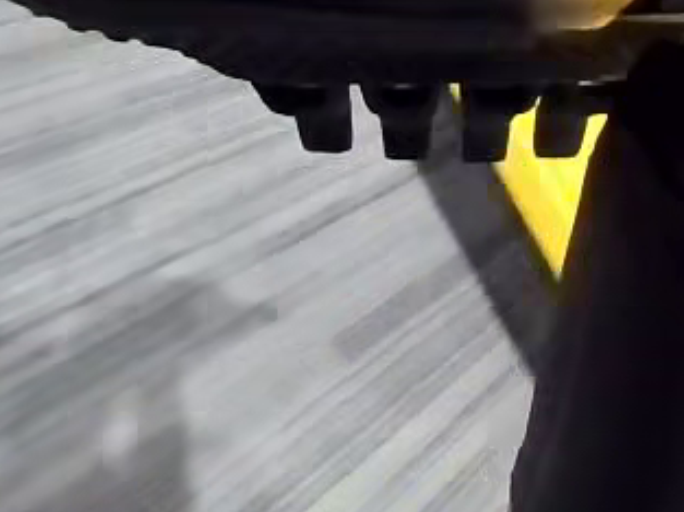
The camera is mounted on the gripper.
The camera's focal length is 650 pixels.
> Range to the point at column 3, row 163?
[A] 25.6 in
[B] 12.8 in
A
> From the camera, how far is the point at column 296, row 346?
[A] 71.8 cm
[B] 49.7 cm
A
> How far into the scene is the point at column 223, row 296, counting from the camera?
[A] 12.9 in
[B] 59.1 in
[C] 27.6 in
C
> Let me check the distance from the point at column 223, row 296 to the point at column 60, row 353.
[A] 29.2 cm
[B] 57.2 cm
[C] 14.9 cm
C
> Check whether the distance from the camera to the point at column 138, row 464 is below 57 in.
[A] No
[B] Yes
B
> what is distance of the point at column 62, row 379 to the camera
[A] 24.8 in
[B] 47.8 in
A
